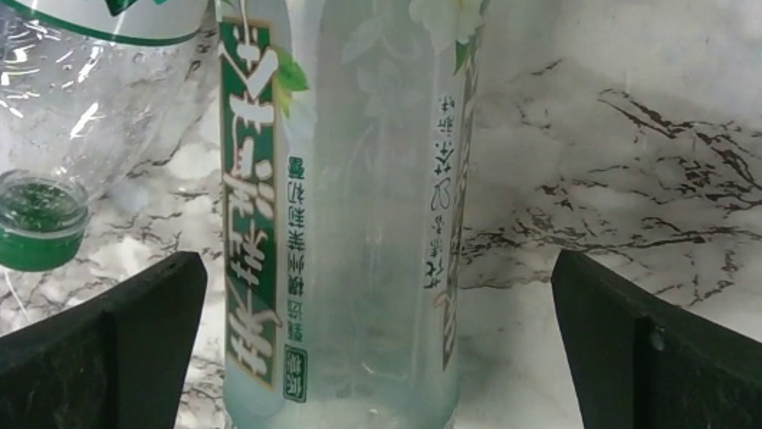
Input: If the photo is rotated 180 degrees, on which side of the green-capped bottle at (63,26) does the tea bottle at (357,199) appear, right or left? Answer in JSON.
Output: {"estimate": "left"}
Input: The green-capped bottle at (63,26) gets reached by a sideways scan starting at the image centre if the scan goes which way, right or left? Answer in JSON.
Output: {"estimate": "left"}
